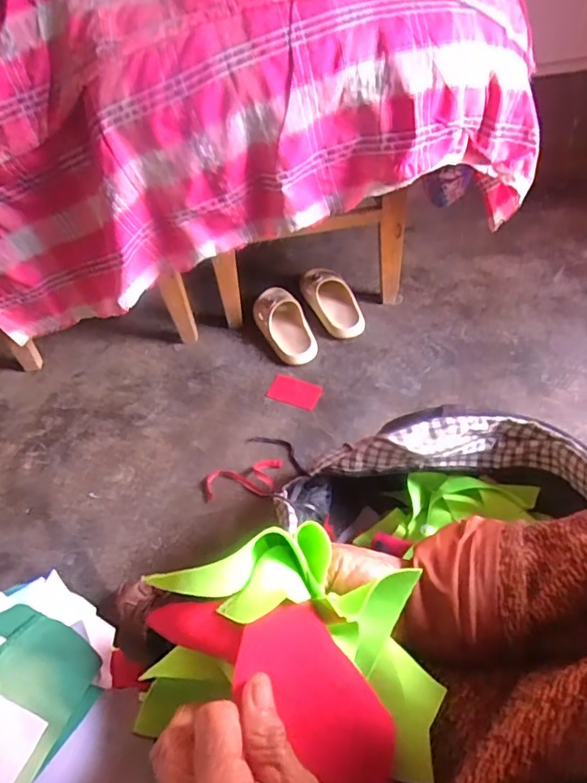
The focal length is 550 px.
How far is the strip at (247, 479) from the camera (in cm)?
95.8
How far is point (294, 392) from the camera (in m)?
1.087
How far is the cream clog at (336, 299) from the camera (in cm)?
119.8
